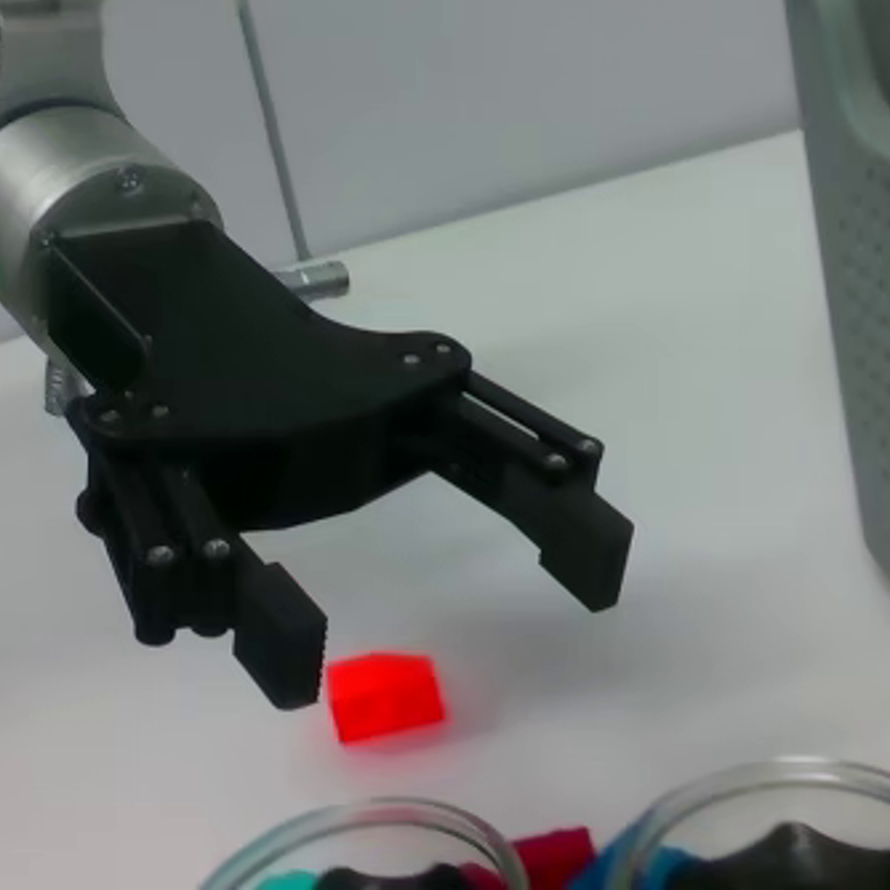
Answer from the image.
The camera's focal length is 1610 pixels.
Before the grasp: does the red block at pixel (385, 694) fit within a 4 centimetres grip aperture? yes
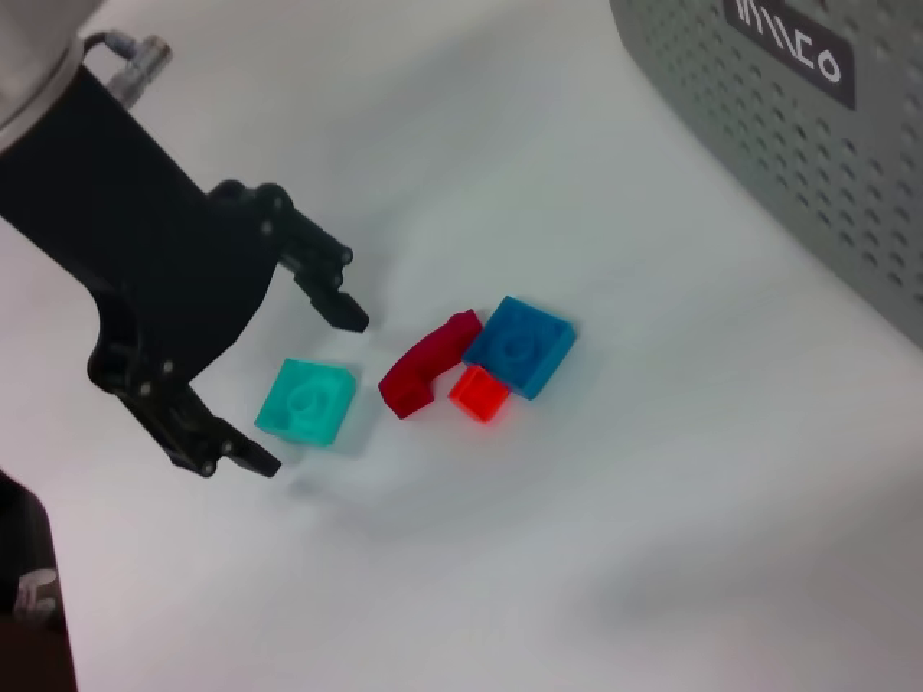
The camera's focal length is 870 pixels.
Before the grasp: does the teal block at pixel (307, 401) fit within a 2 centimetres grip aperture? no
